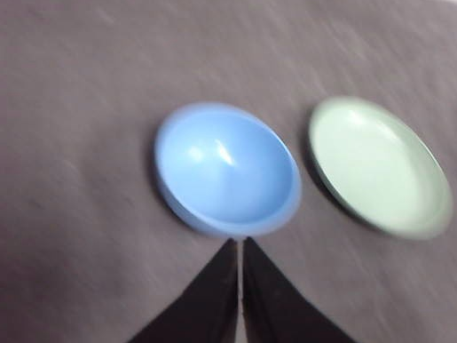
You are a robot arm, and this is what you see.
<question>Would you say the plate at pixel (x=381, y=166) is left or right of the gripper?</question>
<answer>right</answer>
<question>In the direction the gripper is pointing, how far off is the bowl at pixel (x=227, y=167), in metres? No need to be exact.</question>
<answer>0.28 metres</answer>
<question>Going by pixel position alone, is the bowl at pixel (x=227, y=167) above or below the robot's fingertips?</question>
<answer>above</answer>
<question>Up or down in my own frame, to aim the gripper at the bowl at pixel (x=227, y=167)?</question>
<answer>down</answer>
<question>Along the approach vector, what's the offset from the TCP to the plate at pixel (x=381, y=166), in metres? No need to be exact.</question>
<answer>0.38 metres</answer>
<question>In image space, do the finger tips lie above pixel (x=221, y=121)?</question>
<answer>no</answer>
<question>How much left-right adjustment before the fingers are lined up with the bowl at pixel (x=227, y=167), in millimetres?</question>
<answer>15 millimetres left</answer>
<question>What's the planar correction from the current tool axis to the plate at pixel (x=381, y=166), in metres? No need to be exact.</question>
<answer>0.18 metres right, then 0.13 metres down</answer>
